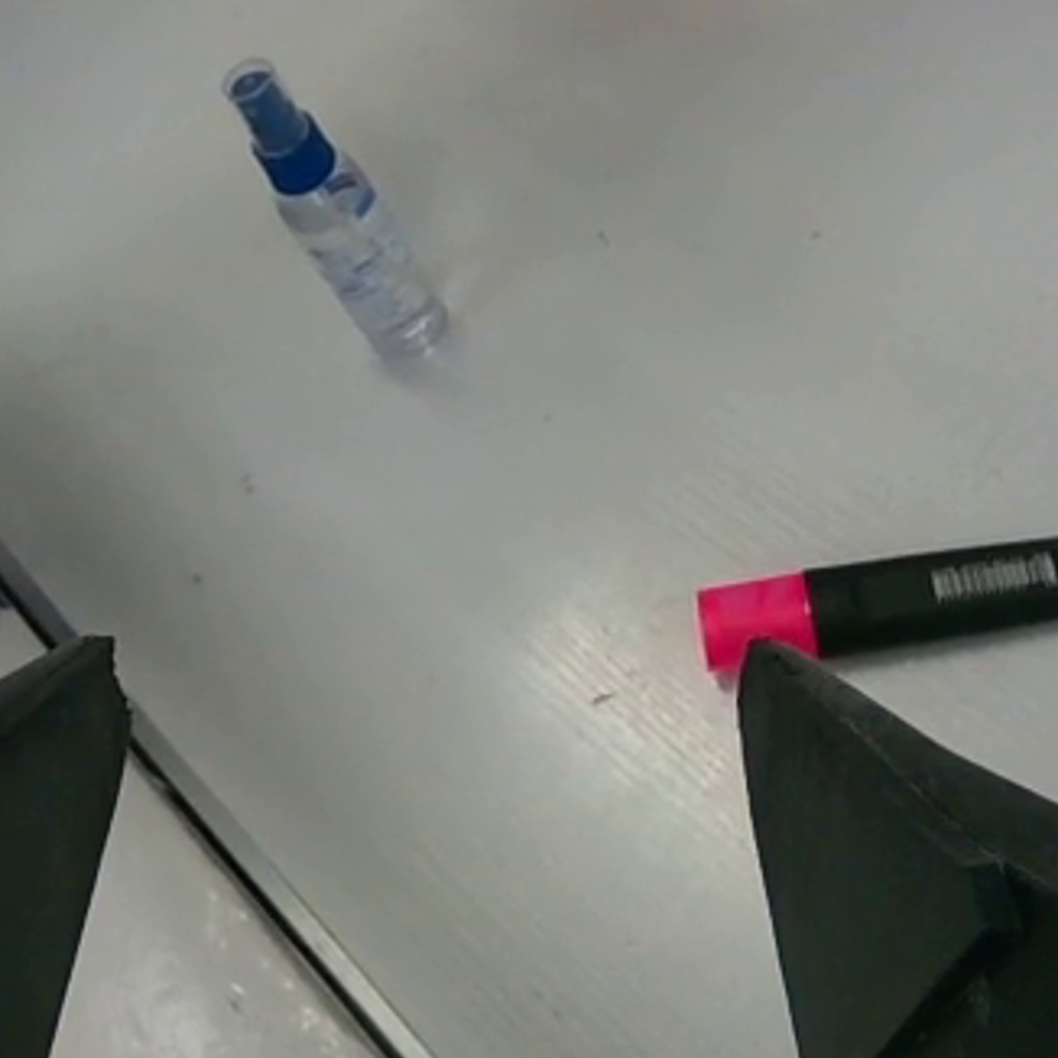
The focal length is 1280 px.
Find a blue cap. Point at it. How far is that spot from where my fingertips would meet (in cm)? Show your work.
Where the fingertips would meet: pixel (426, 671), depth ≈ 14.9 cm
Blue cap: pixel (293, 150), depth ≈ 39.1 cm
Ahead = object depth − fingertip depth = 39.1 − 14.9 = 24.2 cm
Right of the fingertips ≈ -5.0 cm
Down from the fingertips ≈ -12.8 cm
Distance = √(ahead² + right² + down²) = √(24.2² + (-5.0)² + (-12.8)²) = 27.8 cm
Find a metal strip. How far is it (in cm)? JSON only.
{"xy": [193, 806], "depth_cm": 42.3}
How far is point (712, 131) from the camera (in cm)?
47.6
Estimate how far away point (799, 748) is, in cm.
12.0
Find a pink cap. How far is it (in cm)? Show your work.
Position in the image: (754, 611)
Edge pixels: (704, 633), (809, 615)
Size in pixels = √((809 − 704)² + (633 − 615)²) = 107 px
Physical size ≈ 3.0 cm
Distance from the camera = focal length × physical size / size in pixels = 1280 × 3.0 / 107 = 35.9 cm
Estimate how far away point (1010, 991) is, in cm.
7.3
